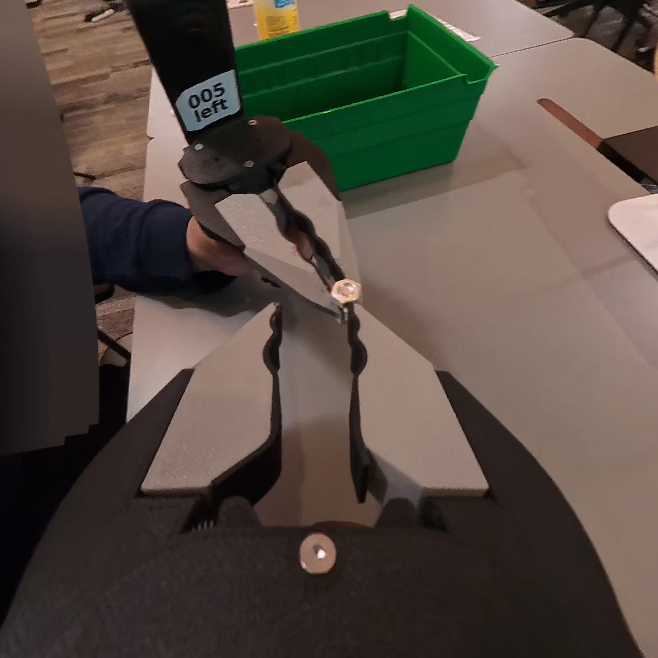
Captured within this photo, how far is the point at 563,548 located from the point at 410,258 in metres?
0.32

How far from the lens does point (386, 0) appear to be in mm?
754

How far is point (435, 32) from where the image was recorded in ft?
1.33

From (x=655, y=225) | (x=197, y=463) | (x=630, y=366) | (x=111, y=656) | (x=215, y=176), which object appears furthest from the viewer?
(x=655, y=225)

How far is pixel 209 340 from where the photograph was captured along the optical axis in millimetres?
309

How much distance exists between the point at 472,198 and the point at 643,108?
29.9 cm

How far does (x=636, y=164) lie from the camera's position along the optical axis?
1.304 ft

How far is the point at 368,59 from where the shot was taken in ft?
1.54

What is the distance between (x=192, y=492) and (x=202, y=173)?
0.20 m

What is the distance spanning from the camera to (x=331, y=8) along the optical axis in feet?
2.48

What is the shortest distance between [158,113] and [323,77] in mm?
317

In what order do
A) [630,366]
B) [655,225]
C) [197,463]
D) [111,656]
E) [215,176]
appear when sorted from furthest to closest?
1. [655,225]
2. [630,366]
3. [215,176]
4. [197,463]
5. [111,656]

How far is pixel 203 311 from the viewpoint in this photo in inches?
12.90

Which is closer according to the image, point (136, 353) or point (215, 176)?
point (215, 176)

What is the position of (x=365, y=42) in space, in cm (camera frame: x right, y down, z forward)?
(4.9, -39.6, 45.2)

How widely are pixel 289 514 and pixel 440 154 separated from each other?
0.43 meters

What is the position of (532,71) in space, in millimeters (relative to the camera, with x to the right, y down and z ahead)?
(322, -409, 531)

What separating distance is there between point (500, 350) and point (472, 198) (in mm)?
204

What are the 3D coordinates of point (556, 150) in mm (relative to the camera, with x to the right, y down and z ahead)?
(287, -226, 422)

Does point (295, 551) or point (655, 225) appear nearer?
point (295, 551)

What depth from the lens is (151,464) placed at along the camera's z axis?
65 millimetres

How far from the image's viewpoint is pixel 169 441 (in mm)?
70

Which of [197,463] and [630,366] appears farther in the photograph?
[630,366]
